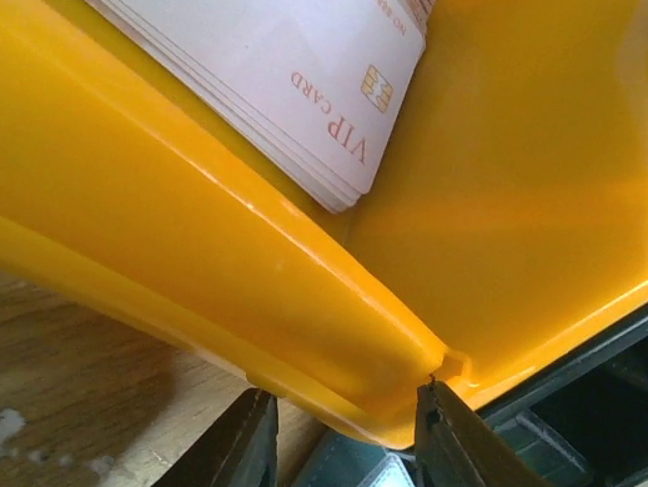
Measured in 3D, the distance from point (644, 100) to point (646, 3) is 3 centimetres.
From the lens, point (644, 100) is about 10 centimetres away.
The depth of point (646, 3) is 11 centimetres.
